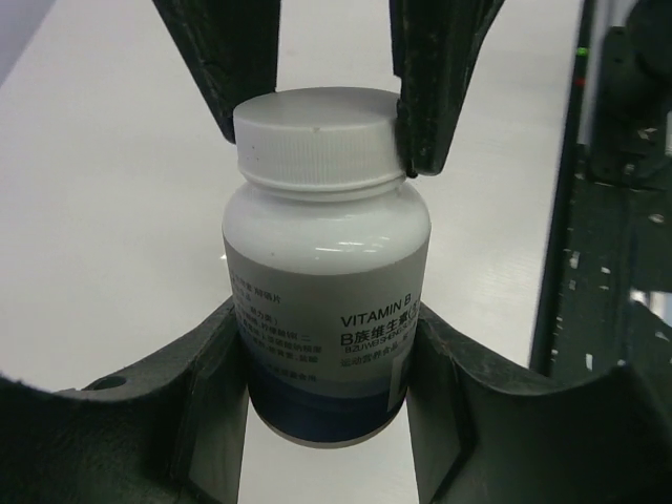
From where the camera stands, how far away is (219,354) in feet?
0.322

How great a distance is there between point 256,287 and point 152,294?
377 millimetres

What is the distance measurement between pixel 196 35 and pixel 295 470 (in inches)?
14.18

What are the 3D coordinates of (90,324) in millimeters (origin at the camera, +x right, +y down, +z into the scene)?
(-252, 72, 418)

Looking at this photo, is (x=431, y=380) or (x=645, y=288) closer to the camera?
(x=431, y=380)

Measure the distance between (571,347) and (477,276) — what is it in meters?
0.102

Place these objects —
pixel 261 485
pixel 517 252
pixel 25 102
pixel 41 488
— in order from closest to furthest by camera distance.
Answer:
1. pixel 41 488
2. pixel 261 485
3. pixel 517 252
4. pixel 25 102

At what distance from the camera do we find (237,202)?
9.0 centimetres

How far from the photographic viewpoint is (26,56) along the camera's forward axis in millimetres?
553

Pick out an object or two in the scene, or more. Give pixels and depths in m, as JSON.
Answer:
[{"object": "white cap", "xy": [315, 131], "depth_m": 0.072}, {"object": "small bottle", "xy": [326, 284], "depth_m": 0.082}]

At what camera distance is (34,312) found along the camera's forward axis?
42.9 centimetres

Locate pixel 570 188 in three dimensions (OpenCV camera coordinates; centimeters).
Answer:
(23.9, -6.7, 41.9)

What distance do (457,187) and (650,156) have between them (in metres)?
0.192

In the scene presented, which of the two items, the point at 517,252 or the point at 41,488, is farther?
the point at 517,252

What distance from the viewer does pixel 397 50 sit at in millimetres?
66

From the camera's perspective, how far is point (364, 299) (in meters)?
0.085

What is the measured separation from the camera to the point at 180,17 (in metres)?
0.077

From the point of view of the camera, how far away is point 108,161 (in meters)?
0.482
